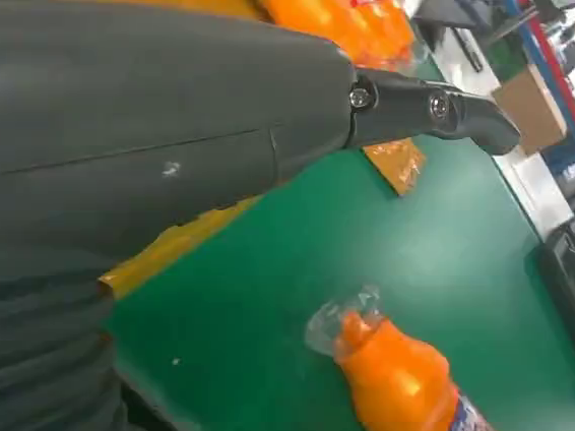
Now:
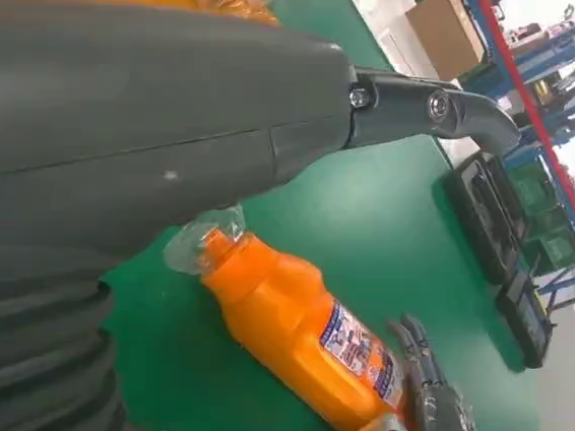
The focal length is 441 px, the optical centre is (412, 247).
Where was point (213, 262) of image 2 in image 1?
[350, 346]
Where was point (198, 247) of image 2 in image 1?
[340, 331]
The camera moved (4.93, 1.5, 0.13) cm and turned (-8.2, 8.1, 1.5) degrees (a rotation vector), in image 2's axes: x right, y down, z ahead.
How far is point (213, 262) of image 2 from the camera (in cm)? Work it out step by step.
In image 1: (350, 346)
Lens distortion: small
With the camera's turn undone = (350, 346) rotated by (8.2, -8.1, -1.5) degrees = (289, 286)
Parallax in x = 289 - 213 = 76 px
Pixels from centre = 289 - 412 = -123 px
Depth = (focal length · move right - pixels from centre · move ahead) / parallax = (441 · 4.93 - (-123) · 0.13) / 76 = (2174.13 - (-15.99)) / 76 = 2190.12 / 76 = 28.8 cm
